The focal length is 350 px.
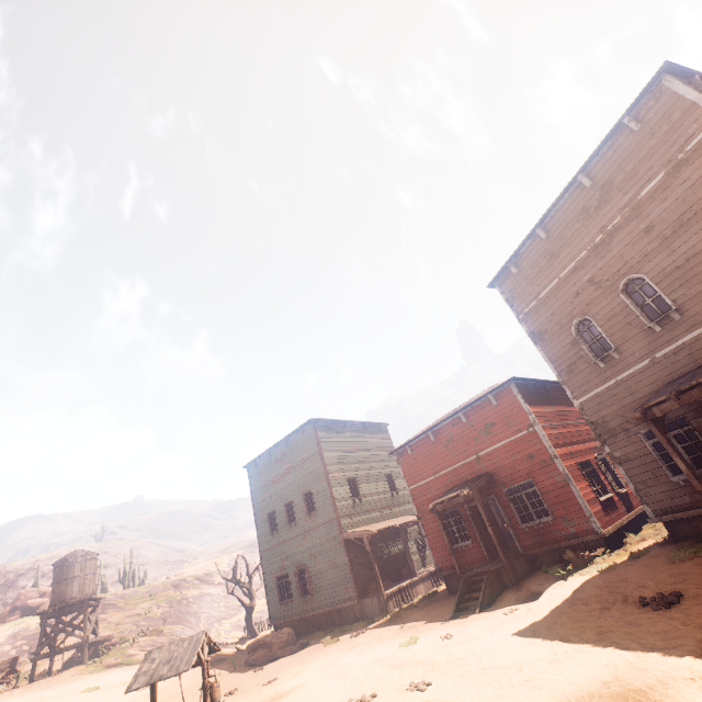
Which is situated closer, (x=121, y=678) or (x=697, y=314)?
(x=697, y=314)

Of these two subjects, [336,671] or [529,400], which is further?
[529,400]

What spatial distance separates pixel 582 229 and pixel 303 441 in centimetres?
1878

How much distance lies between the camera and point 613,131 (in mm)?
10648

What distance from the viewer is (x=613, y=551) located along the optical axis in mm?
12047

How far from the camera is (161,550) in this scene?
225 ft

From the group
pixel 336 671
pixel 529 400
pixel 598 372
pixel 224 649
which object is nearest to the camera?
pixel 336 671

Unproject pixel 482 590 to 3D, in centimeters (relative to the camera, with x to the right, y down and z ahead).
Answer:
(456, 833, 1220)

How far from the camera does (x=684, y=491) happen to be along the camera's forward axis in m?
10.1

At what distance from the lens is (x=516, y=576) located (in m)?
12.8

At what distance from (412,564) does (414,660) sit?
11202 millimetres

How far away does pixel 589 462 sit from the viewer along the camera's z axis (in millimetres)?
14883

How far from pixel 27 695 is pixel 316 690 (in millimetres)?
19462

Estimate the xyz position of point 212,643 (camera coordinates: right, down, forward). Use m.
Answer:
(-3.66, 7.72, 9.27)

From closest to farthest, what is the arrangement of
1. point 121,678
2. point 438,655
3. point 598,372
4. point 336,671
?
point 438,655, point 336,671, point 598,372, point 121,678

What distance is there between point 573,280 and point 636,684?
11128 millimetres

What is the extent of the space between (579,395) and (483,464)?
5.19 m

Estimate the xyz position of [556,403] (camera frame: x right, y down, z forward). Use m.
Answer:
(9.73, 2.47, 16.61)

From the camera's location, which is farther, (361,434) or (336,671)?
(361,434)

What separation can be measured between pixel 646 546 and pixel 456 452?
23.8 feet

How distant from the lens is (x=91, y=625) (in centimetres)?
2289

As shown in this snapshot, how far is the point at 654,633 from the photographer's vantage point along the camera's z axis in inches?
252

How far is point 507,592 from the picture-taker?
40.2 ft
